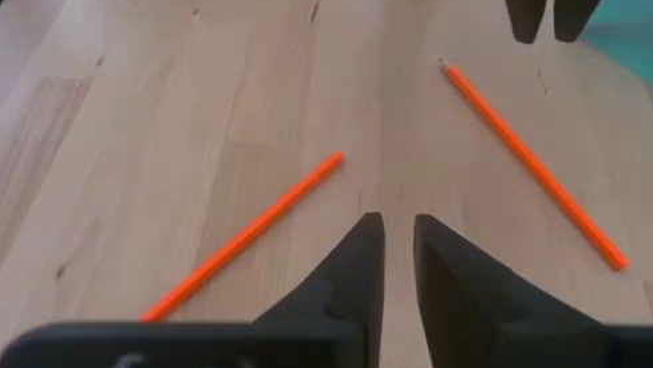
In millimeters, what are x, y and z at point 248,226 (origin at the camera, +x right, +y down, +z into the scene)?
(-41, 22, 236)

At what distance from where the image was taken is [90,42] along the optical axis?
0.316 metres

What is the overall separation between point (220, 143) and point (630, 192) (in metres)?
0.248

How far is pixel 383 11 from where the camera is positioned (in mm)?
331

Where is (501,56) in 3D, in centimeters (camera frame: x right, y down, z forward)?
(12.7, -9.3, 30.3)

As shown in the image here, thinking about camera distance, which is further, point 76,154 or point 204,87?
point 204,87

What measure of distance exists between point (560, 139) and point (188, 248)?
0.231 m

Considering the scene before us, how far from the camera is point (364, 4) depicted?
1.098 ft

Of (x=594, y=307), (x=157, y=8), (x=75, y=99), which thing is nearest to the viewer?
(x=594, y=307)

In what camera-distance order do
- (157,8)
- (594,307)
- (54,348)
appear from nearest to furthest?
(54,348) < (594,307) < (157,8)

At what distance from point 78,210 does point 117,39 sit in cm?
13.8

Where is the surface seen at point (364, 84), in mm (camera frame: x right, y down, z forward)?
(26, -67, 291)

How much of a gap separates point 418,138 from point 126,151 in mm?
176

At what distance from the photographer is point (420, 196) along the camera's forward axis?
0.809 ft

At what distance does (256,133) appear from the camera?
10.71 inches

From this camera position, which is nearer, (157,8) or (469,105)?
(469,105)

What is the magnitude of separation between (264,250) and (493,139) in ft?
0.506

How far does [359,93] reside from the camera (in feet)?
0.944

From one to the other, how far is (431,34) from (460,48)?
0.025 metres

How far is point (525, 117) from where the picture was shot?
275 millimetres

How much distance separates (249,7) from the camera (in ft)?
1.094

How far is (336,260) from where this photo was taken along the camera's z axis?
0.259 ft

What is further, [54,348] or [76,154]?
[76,154]
